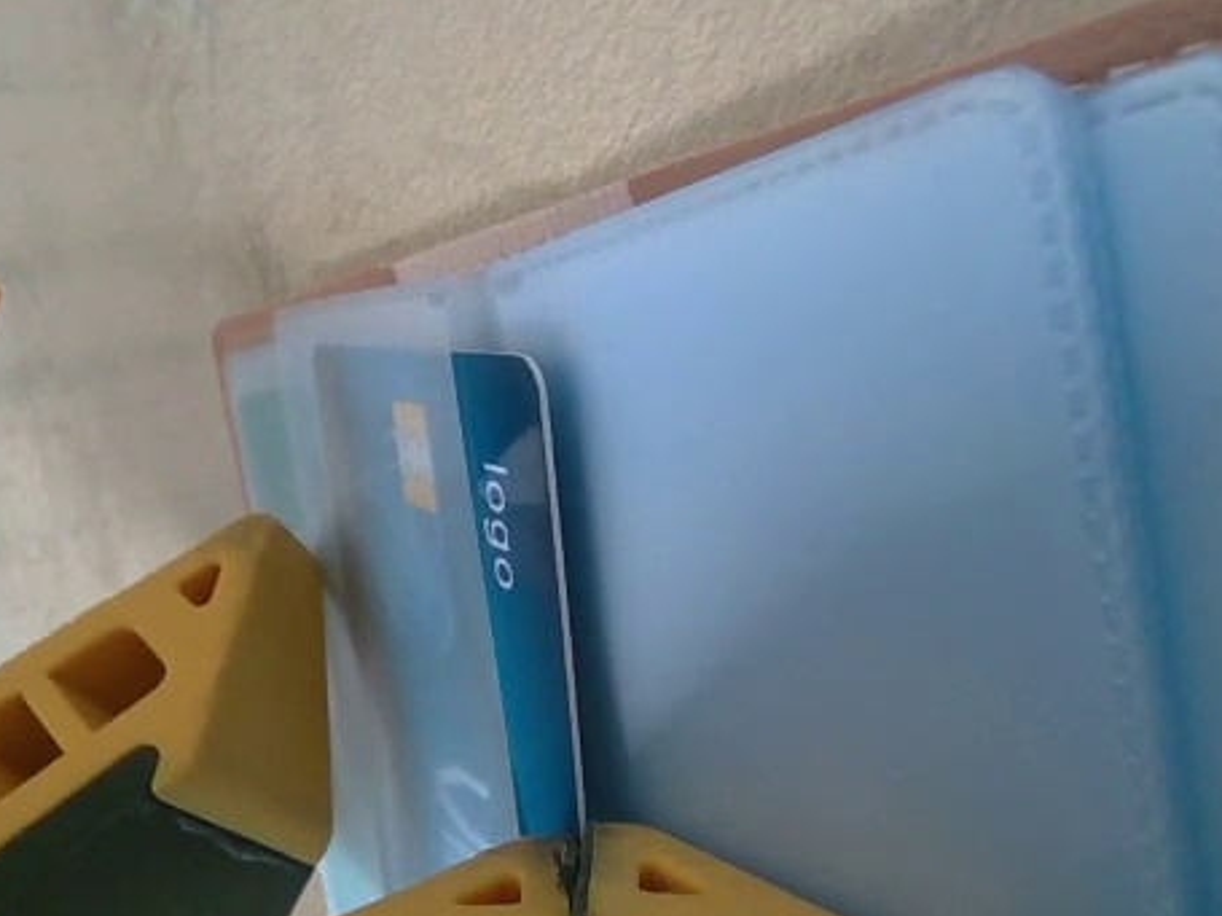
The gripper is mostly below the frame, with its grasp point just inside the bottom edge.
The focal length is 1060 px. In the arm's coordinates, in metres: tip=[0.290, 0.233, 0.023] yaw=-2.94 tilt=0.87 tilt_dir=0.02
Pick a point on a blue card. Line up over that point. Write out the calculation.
Blue card: pixel (519, 619)
Where the gripper would land: (702, 818)
Offset right in the image ≈ -0.012 m
Offset up in the image ≈ 0.022 m
Image right, in the arm's axes = (cos(yaw), sin(yaw)) = (cos(-2.94), sin(-2.94)) = (-0.980, -0.200)
Image up, in the arm's axes = (-sin(yaw), cos(yaw)) = (0.200, -0.980)
Move = offset right · image right + offset up · image up = -0.012 · (-0.980, -0.200) + 0.022 · (0.200, -0.980) = (0.016, -0.019) m
Target = tip + move = (0.290, 0.233) + (0.016, -0.019) = (0.306, 0.214) m
Length of the move = √(0.016² + (-0.019)²) = 0.025 m
Lined up already (within 0.02 m)? 0.025 ≥ 0.02, so no
